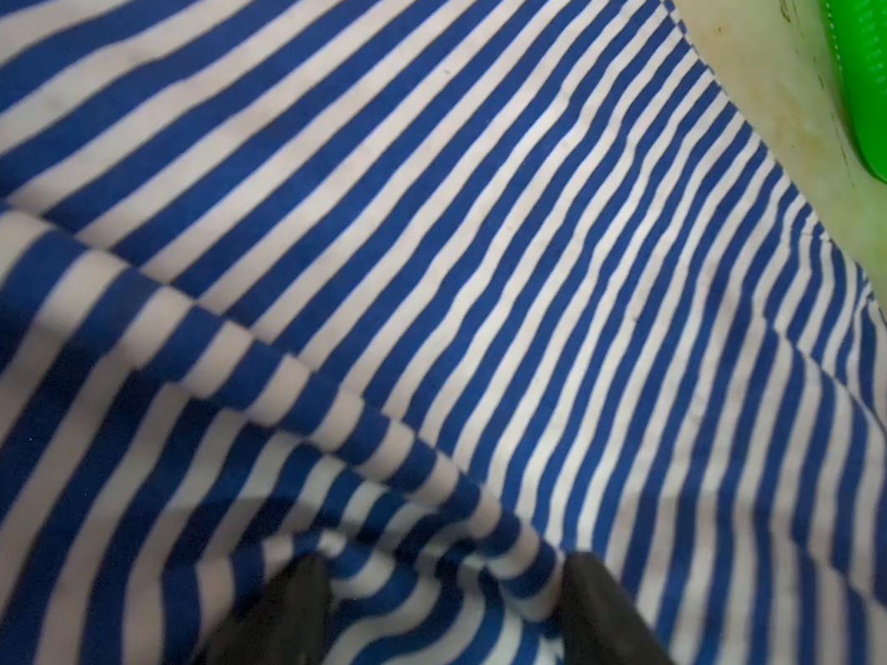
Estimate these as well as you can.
1. In the frame, are the gripper jaws left or right of the striped cloth at pixel (x=221, y=213)?
right
2. If the gripper has to avoid the striped cloth at pixel (x=221, y=213), which way should it move vertically in the image, up or down?
down
